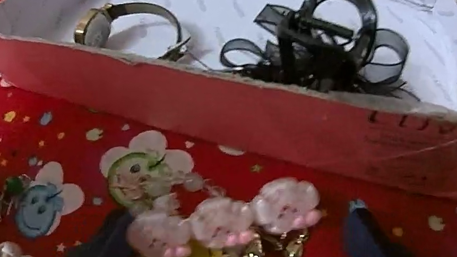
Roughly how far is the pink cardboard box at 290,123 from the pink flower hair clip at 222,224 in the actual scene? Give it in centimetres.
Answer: 4.1 centimetres
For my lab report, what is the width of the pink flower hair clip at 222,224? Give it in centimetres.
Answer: 2.2 centimetres
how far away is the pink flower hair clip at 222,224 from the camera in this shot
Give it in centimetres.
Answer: 10.5 centimetres
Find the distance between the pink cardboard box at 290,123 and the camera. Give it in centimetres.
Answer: 11.1 centimetres
